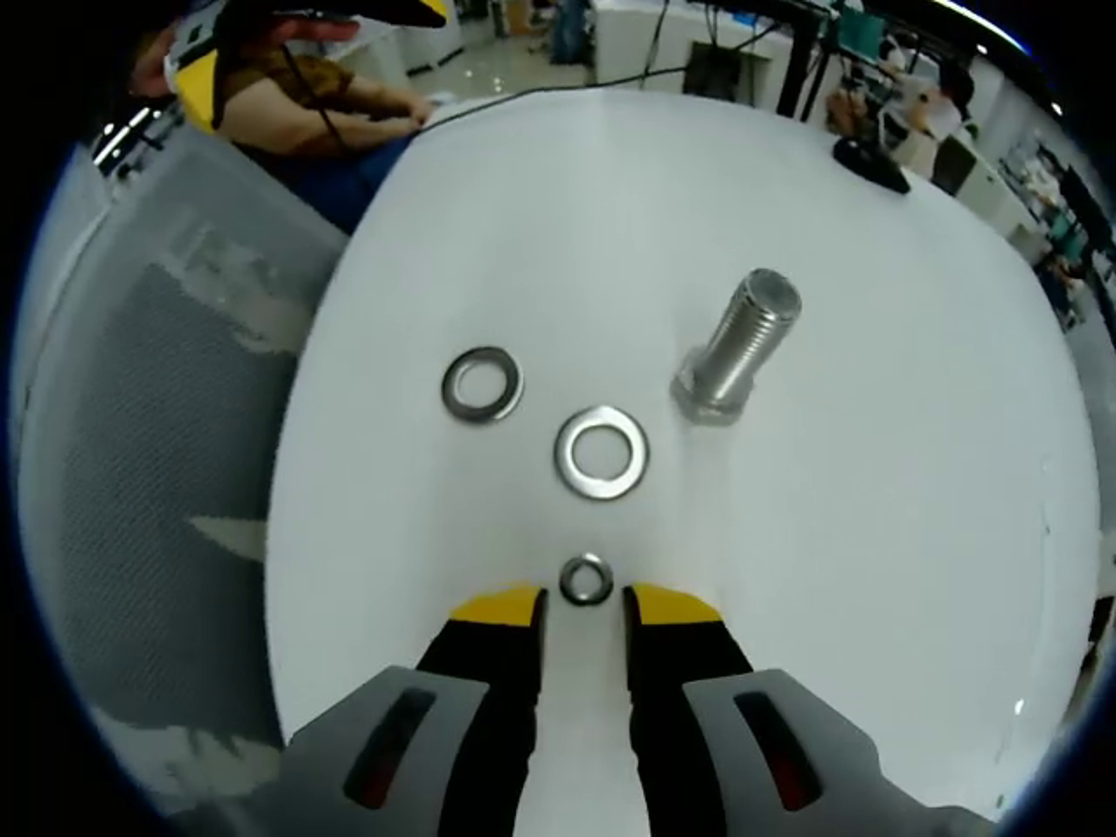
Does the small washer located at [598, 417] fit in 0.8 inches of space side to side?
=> no
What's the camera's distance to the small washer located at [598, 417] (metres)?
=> 0.143 metres
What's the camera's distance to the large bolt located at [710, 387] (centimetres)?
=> 12.6 centimetres
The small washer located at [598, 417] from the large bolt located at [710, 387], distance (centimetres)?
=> 4.4 centimetres
